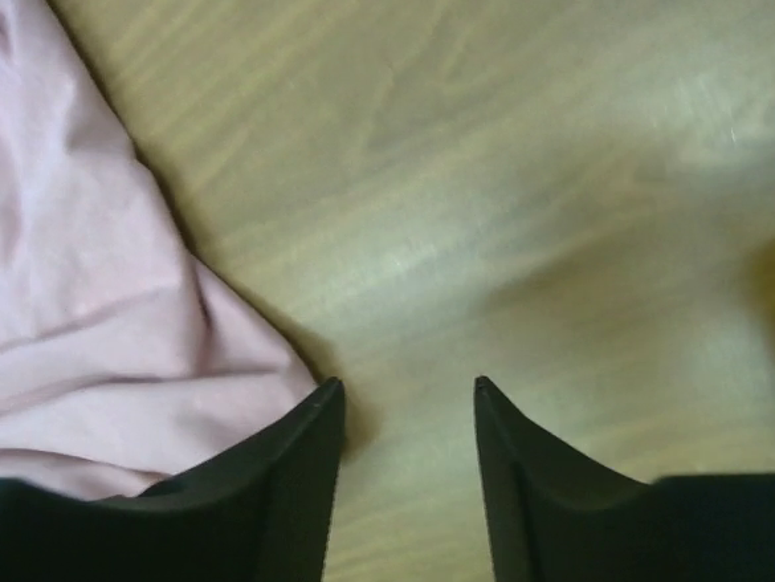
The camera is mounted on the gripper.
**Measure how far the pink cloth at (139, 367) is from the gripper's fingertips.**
Approximately 18.8 cm

